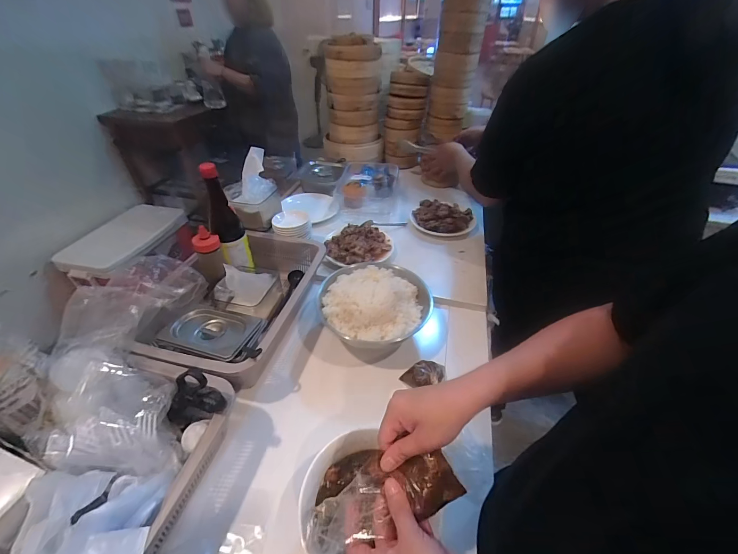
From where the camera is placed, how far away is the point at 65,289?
171.1 centimetres

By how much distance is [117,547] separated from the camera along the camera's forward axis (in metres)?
0.287

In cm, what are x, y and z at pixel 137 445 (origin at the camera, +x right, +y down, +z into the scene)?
(-28.0, 20.3, 37.9)

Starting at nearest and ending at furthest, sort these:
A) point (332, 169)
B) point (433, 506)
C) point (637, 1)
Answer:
point (433, 506) < point (637, 1) < point (332, 169)

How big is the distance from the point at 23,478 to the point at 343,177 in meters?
0.962

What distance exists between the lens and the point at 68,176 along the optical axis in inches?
66.84

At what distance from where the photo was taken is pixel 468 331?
75.8 centimetres

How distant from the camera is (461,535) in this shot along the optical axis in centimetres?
42.6

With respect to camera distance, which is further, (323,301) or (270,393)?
(323,301)

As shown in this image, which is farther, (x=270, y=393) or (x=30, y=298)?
(x=30, y=298)

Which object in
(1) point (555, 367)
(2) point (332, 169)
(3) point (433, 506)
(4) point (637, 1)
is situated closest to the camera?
(3) point (433, 506)

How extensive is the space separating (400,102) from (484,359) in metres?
1.016

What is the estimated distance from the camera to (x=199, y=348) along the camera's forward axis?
0.558 meters

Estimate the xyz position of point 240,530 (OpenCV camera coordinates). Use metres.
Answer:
(-0.171, 0.338, 0.420)

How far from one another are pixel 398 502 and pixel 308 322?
0.441 metres

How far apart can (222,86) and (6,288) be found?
5.037 ft

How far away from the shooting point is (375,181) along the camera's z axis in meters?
1.076

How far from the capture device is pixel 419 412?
12.90 inches

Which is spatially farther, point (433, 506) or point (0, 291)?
point (0, 291)

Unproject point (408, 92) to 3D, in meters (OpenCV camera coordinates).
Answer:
(0.153, -0.713, 1.214)

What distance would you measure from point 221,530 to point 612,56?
0.961 meters

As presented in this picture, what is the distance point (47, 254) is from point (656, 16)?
97.17 inches

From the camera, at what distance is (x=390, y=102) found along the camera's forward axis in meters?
1.264
